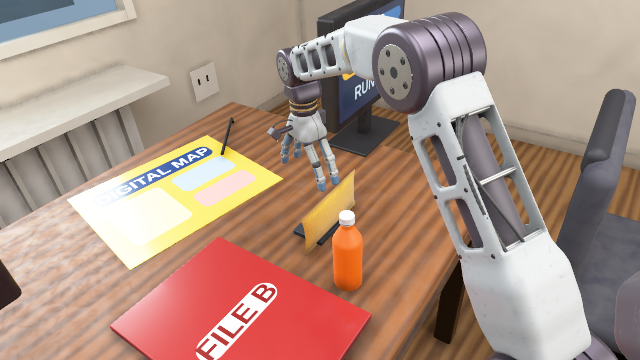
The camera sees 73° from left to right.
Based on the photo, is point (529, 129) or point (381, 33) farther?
point (529, 129)

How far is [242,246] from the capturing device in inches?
43.34

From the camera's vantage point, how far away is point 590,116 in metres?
2.540

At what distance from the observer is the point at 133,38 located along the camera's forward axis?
2.275m

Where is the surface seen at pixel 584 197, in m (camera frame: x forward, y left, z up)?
(0.960, -0.589, -0.039)

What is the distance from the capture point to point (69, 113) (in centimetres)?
180.4

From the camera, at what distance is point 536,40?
98.31 inches

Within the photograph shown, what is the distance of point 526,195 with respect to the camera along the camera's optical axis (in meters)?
0.510

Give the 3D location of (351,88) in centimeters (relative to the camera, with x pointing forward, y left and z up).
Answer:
(129.1, -9.4, 27.4)

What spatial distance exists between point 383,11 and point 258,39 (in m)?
1.916

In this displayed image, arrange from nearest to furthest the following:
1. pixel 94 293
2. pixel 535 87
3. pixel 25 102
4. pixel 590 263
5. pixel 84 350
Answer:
pixel 84 350
pixel 94 293
pixel 590 263
pixel 25 102
pixel 535 87

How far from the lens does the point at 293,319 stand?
2.929 ft

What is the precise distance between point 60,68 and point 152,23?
0.551 m

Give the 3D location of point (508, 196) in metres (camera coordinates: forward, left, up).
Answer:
(0.504, -0.221, -0.019)

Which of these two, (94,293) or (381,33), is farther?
(94,293)

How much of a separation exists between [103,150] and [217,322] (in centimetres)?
150.3

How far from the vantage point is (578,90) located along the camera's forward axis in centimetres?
250.6

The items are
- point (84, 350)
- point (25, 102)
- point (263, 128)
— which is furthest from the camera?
point (25, 102)

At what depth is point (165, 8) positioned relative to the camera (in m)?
2.378

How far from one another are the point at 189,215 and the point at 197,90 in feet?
5.563

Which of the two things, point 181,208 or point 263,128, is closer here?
point 181,208

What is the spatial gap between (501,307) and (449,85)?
0.847ft

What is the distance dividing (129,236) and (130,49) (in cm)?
149.4
